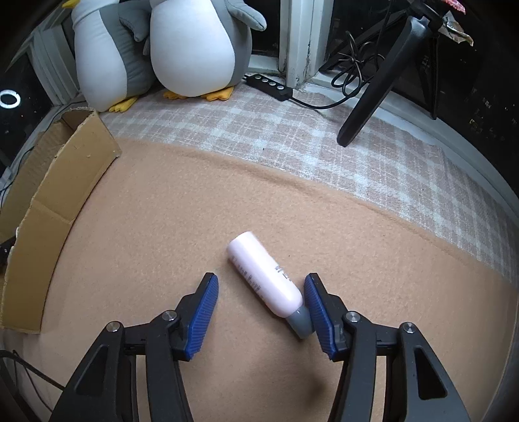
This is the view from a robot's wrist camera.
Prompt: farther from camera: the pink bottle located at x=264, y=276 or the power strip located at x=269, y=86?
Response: The power strip

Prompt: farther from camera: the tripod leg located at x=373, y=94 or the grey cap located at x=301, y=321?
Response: The tripod leg

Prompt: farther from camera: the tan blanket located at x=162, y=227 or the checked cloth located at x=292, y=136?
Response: The checked cloth

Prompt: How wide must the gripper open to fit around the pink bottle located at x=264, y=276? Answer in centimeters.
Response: 2.0 cm

